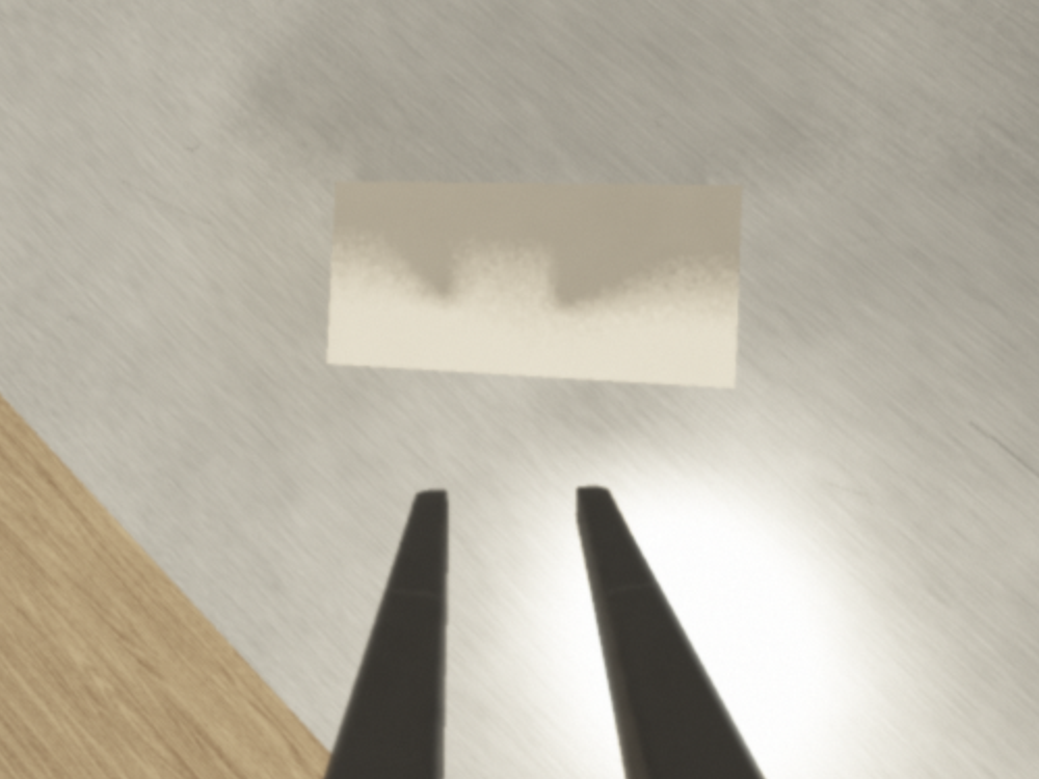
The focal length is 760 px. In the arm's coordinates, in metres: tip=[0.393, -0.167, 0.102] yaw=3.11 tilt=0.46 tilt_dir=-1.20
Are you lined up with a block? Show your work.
Block: pixel (539, 279)
Spot straight below the gripper: (563, 411)
Error right in the picture ≈ -0.001 m
Error up in the picture ≈ 0.037 m
Picture right, in the arm's axes = (cos(yaw), sin(yaw)) = (cos(3.11), sin(3.11)) = (-1.000, 0.032)
Picture up, in the arm's axes = (-sin(yaw), cos(yaw)) = (-0.032, -1.000)
Move = error right × picture right + error up × picture up = -0.001 × (-1.000, 0.032) + 0.037 × (-0.032, -1.000) = (0.000, -0.037) m
Goal = tip + move = (0.393, -0.167) + (0.000, -0.037) = (0.393, -0.204) m
Distance to move = √(0.000² + (-0.037)²) = 0.037 m
Lined up (within 0.02 m)? 0.037 ≥ 0.02, so no
